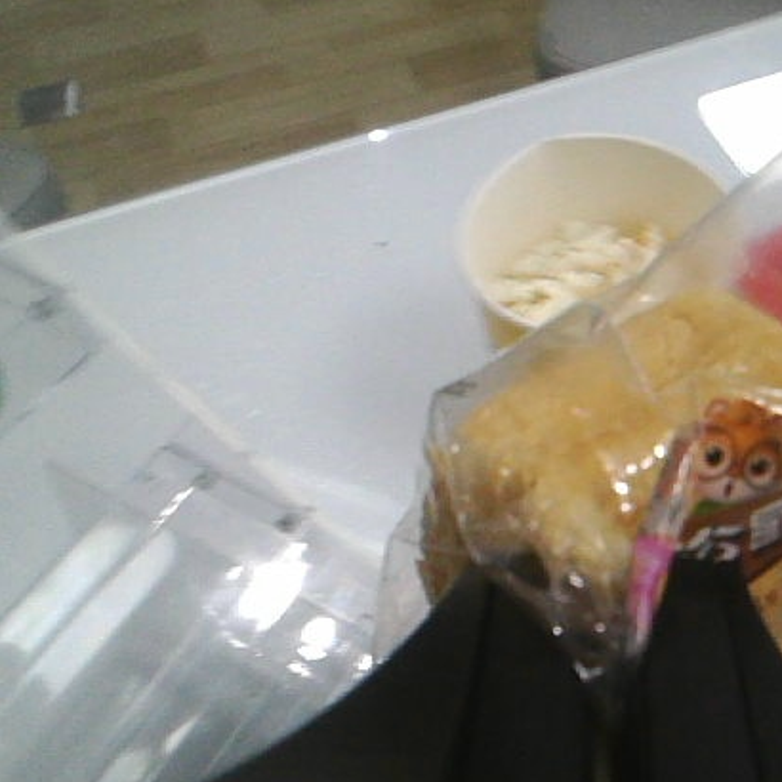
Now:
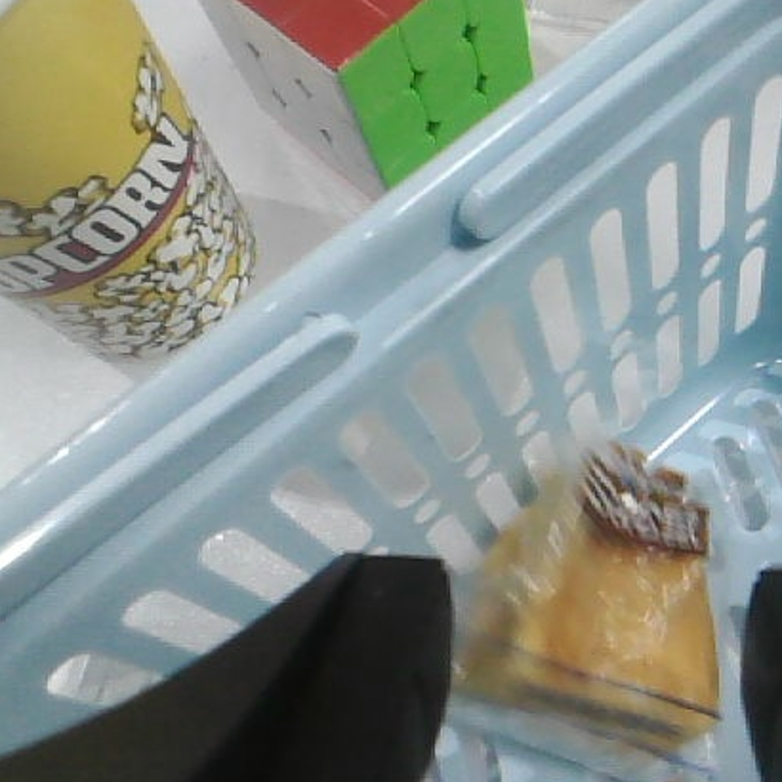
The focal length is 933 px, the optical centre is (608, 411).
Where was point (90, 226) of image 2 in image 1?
hidden
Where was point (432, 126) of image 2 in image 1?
out of view
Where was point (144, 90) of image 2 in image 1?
hidden
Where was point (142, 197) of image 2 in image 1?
hidden
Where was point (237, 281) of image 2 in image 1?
hidden
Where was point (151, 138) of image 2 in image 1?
hidden
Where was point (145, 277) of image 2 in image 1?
hidden
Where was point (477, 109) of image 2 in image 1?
out of view
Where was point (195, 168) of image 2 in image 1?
hidden
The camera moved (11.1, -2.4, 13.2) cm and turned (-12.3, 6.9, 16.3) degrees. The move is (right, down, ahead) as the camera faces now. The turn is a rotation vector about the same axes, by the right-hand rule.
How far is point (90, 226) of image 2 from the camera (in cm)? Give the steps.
In image 1: hidden, so can't triangulate
Depth by eye: about 30.1 cm
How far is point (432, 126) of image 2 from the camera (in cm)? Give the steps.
In image 1: out of view, so can't triangulate
Depth by eye: about 38.2 cm
